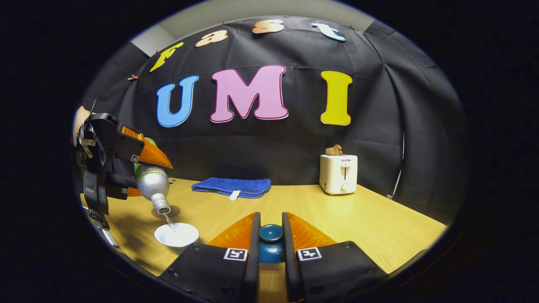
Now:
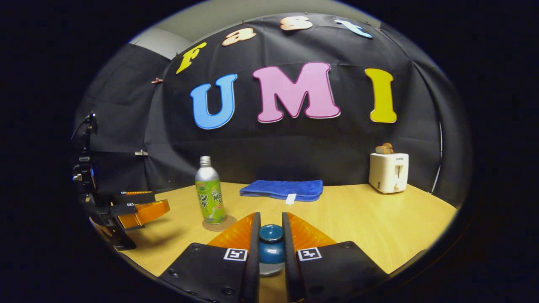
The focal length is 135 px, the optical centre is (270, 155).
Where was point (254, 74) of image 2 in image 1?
[213, 76]
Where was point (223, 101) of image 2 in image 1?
[183, 101]
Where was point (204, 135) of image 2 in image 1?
[164, 133]
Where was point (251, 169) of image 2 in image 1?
[203, 167]
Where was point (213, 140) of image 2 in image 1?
[171, 137]
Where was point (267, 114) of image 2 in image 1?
[219, 114]
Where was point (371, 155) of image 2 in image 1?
[321, 156]
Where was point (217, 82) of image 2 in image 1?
[180, 83]
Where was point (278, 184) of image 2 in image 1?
[228, 182]
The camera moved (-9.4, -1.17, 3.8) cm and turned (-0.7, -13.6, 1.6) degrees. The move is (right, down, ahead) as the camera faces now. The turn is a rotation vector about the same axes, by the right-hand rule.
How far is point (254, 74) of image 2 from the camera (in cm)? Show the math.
Match in image 1: (213, 76)
Lens distortion: too large to triangulate
Depth ≈ 55.8 cm
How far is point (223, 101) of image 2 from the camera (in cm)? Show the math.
Match in image 1: (183, 101)
Lens distortion: too large to triangulate
Depth ≈ 62.9 cm
